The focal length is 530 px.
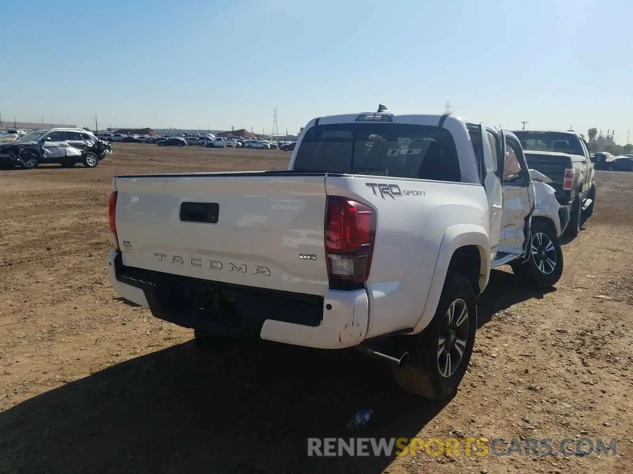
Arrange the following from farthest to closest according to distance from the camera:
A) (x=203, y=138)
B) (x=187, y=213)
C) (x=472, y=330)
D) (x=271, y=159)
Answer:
(x=203, y=138), (x=271, y=159), (x=472, y=330), (x=187, y=213)

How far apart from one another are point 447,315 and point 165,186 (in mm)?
2155

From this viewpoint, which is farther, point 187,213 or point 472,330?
point 472,330

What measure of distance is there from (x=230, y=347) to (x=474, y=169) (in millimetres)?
2642

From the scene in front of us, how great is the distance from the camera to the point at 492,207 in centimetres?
480

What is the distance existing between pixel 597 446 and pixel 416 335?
1.34m

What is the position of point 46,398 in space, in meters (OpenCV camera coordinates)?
(-1.93, 1.16, 3.77)

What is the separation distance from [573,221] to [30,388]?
10.3 meters

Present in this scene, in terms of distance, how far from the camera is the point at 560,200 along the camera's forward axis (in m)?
9.85

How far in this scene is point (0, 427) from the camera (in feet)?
11.1

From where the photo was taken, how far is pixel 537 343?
509cm

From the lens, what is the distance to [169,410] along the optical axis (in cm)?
365

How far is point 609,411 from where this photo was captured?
382cm

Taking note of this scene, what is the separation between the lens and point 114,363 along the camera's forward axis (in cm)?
439

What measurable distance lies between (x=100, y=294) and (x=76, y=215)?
585 cm

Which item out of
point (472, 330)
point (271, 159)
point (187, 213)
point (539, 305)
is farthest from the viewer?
point (271, 159)

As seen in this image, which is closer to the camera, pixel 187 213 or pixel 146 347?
pixel 187 213

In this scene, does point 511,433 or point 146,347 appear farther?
point 146,347

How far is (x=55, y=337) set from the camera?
193 inches

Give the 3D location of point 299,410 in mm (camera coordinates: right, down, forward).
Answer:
(-121, 1220, 3707)

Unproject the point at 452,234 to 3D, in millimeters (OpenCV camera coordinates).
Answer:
(934, -20, 3611)

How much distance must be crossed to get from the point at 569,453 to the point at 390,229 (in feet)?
6.06

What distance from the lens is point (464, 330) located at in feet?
13.3
